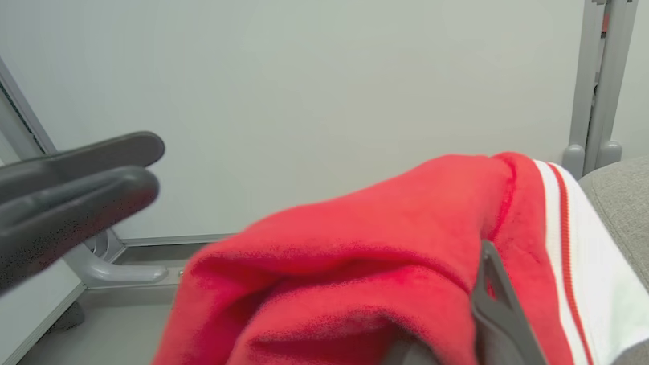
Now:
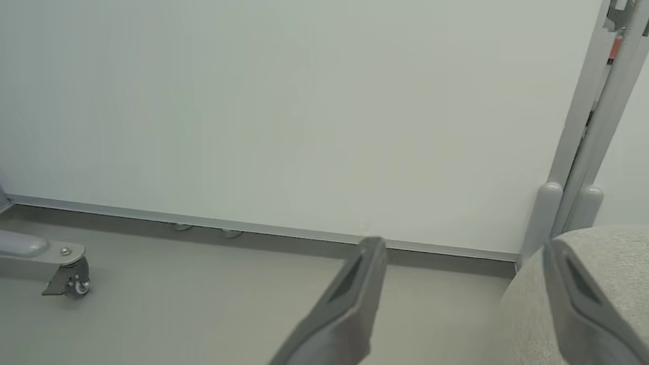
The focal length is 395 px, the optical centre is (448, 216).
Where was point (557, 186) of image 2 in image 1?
[579, 148]
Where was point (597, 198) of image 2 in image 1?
[617, 151]
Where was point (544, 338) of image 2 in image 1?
hidden
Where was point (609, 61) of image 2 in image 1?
[602, 34]
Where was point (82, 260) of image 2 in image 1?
hidden
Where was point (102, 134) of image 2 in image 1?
[196, 174]
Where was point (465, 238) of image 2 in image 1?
hidden
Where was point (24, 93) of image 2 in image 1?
hidden
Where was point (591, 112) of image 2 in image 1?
[596, 77]
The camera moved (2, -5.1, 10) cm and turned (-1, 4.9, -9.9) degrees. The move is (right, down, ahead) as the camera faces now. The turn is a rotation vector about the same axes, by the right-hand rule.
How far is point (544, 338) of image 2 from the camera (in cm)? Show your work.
Same point in image 1: hidden, so can't triangulate
Depth ≈ 30.6 cm
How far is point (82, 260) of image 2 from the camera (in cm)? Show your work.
Same point in image 1: hidden, so can't triangulate
Depth ≈ 59.6 cm
